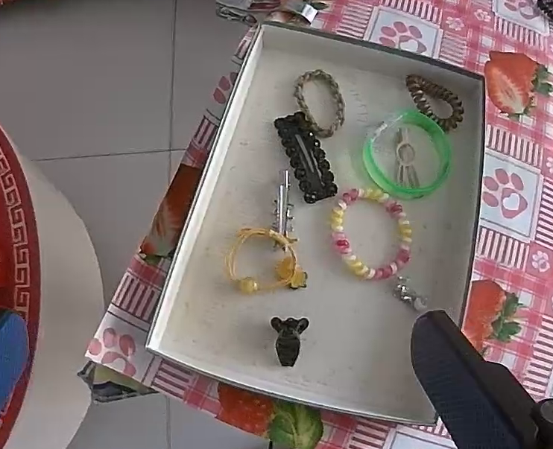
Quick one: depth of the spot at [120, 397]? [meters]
Looks like 0.356 m.
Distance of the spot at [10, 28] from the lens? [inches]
I'd say 41.3 in.
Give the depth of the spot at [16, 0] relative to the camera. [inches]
It's roughly 42.2 in from the lens.
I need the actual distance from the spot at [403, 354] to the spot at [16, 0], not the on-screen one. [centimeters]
About 135.7 cm apart.
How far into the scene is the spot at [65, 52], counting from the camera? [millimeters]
Its depth is about 1026 mm.
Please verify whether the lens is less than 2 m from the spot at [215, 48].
yep
